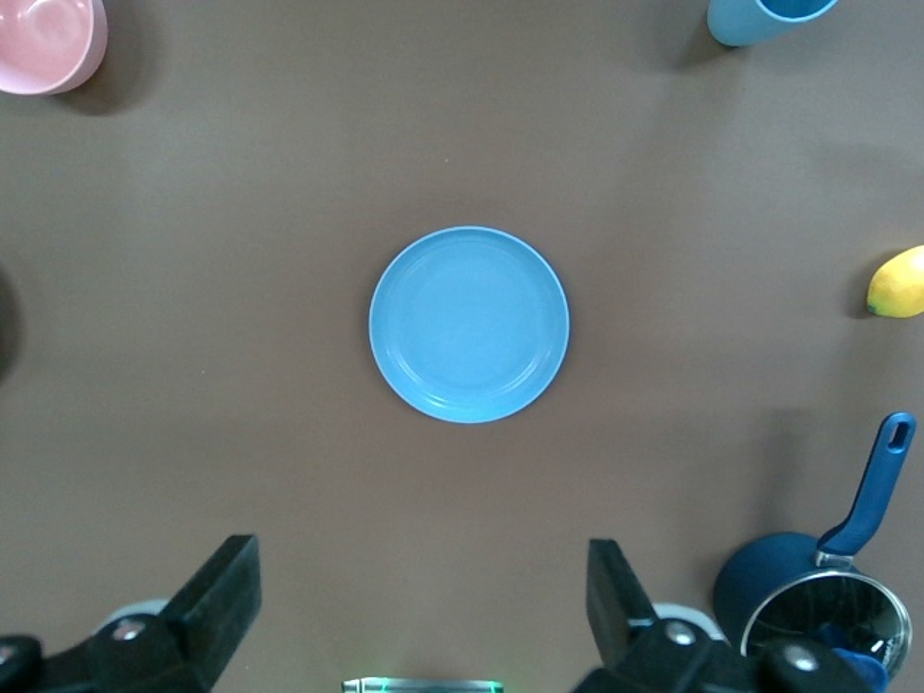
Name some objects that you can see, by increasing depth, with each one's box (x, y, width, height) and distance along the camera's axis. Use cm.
blue cup: [713, 413, 204, 266], 54.5 cm
blue plate: [370, 227, 199, 196], 57.2 cm

